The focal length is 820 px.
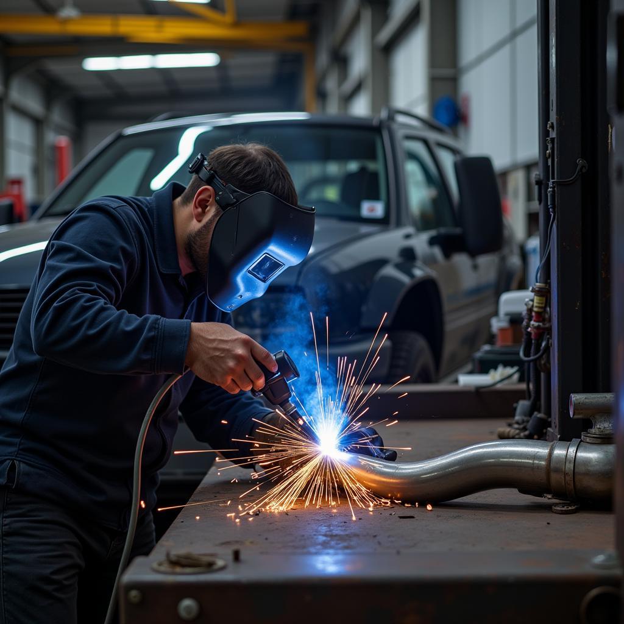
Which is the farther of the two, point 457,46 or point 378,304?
point 457,46

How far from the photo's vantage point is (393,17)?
12523 mm

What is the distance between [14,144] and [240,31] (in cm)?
758

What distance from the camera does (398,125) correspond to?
4477mm

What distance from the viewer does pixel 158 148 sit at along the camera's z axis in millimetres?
4227

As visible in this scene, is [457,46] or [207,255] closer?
[207,255]

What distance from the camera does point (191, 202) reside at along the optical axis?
6.82ft

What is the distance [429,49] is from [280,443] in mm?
9339

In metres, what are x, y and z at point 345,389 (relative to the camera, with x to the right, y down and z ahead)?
(0.12, 0.29, 3.04)

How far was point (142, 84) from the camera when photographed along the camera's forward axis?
77.6 ft

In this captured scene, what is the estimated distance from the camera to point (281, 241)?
1.99 meters

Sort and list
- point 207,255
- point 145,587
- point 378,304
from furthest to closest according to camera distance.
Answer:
point 378,304
point 207,255
point 145,587

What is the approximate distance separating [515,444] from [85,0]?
16403 mm

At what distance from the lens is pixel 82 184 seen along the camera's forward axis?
14.1ft

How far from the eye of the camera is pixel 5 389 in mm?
1985

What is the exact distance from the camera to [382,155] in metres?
4.27

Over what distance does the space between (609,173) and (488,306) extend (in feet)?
10.7

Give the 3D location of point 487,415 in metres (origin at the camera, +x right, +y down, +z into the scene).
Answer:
(0.64, 0.38, 3.01)

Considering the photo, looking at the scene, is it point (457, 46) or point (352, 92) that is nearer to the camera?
point (457, 46)

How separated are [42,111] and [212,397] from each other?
74.9ft

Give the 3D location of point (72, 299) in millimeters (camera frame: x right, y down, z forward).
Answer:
(-495, -26, 1697)

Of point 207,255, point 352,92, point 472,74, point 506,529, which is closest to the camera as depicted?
point 506,529

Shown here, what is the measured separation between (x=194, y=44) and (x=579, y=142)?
52.4ft
